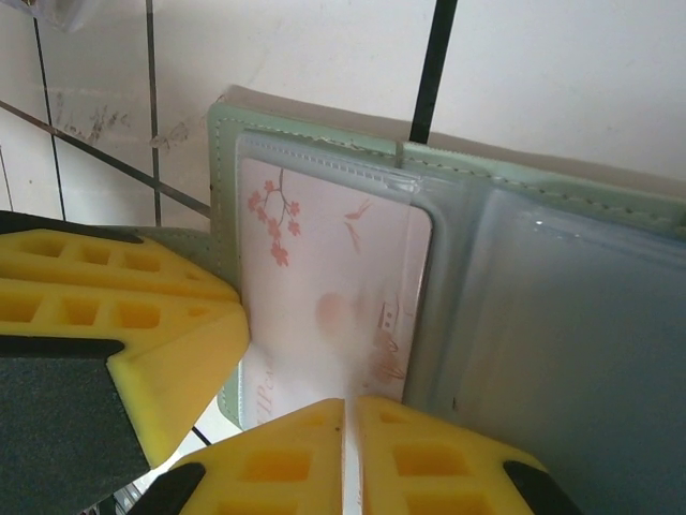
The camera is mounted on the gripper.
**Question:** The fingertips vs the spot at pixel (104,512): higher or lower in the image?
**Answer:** Higher

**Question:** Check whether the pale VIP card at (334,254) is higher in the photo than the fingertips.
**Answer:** Yes

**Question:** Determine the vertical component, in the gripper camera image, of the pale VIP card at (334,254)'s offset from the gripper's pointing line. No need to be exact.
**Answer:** Up: 33 millimeters

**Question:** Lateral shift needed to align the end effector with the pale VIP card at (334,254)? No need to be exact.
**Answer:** Left: 4 millimeters

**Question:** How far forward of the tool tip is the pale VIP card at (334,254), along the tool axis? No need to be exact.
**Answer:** 15 millimeters

